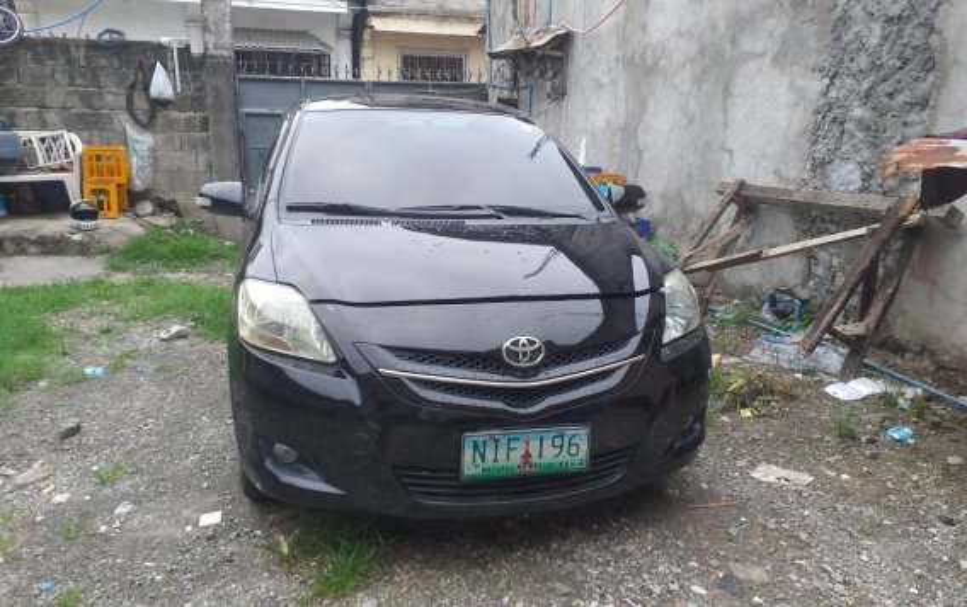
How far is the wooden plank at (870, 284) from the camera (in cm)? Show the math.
Edges: (875, 257), (862, 319)
Physical size ≈ 36.1 cm
Size in the image = √((875 − 862)² + (319 − 257)²) = 63 px
Focal length ≈ 730 px
Depth = focal length × physical size / size in the image = 730 × 36.1 / 63 = 418.3 cm
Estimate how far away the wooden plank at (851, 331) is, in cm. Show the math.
Edges: (830, 333), (867, 329)
Physical size ≈ 19.9 cm
Size in the image = √((867 − 830)² + (333 − 329)²) = 37 px
Depth = focal length × physical size / size in the image = 730 × 19.9 / 37 = 392.6 cm
